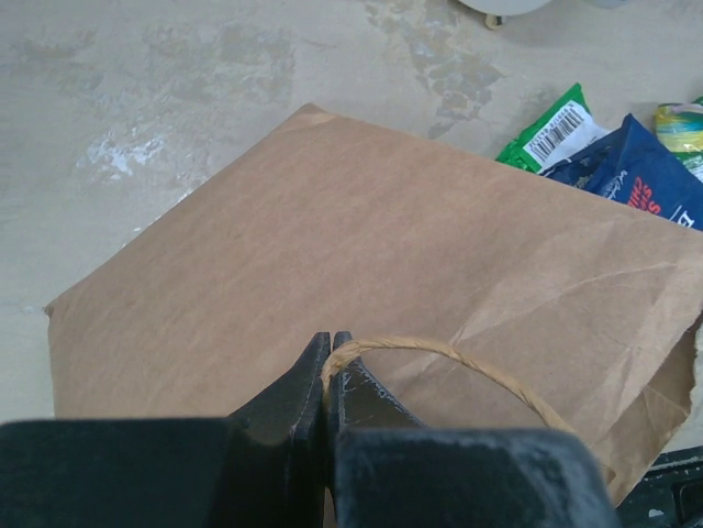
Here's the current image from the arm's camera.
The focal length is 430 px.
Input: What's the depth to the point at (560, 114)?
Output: In camera coordinates, the point at (560, 114) has a depth of 44.9 centimeters.
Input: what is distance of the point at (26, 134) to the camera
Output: Along the camera's viewing axis, the point at (26, 134) is 38.3 centimeters out.
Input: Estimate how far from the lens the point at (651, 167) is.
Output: Looking through the camera, the point at (651, 167) is about 39.6 centimeters away.
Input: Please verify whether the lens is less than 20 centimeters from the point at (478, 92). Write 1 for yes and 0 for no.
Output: 0
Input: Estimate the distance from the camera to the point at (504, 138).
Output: The distance from the camera to the point at (504, 138) comes out to 46.3 centimeters.
